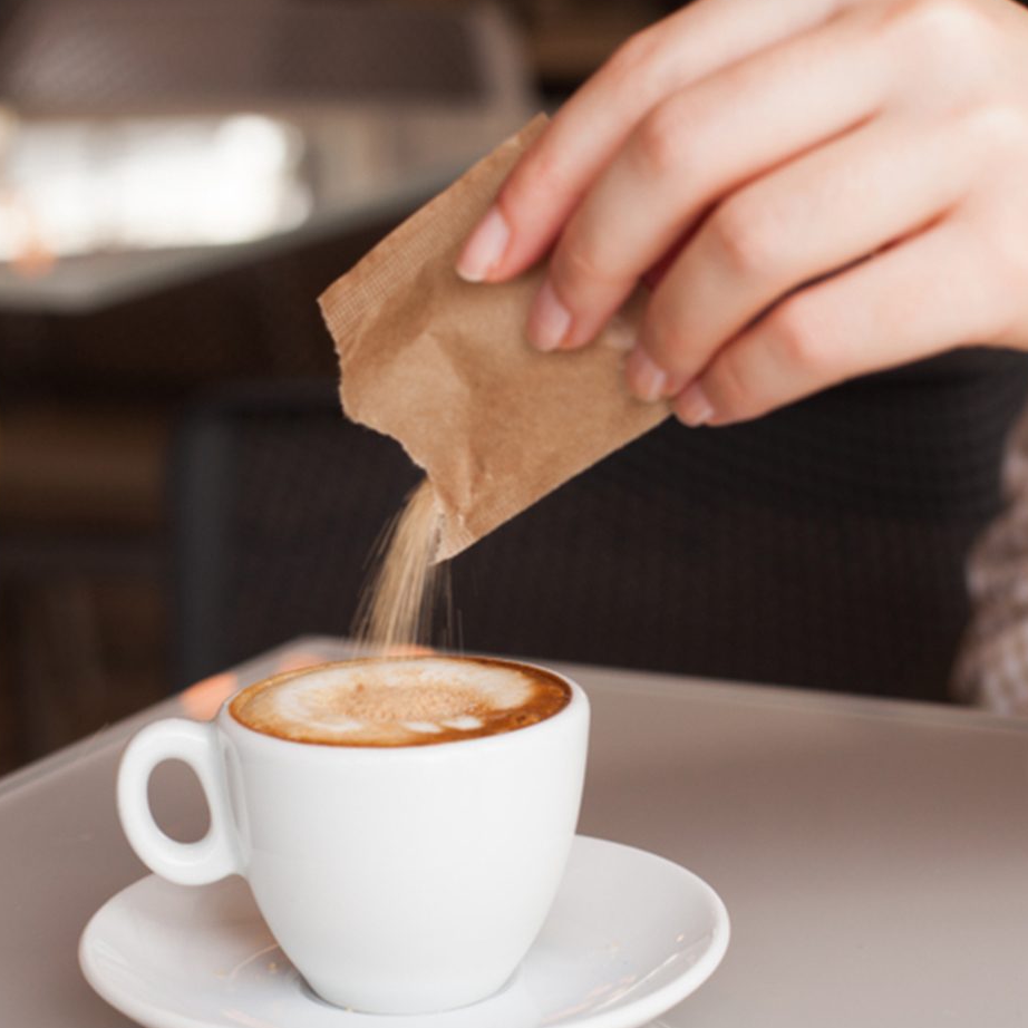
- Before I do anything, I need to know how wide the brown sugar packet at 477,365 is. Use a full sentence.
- To grasp the brown sugar packet at 477,365, the gripper must open about 6 cm.
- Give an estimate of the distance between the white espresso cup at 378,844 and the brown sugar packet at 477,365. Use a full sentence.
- distance from the white espresso cup at 378,844 to the brown sugar packet at 477,365 is roughly 11 cm
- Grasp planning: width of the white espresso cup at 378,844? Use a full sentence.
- The estimated width of the white espresso cup at 378,844 is 6 cm.
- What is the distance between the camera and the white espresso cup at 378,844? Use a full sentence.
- The depth of the white espresso cup at 378,844 is 53 cm.
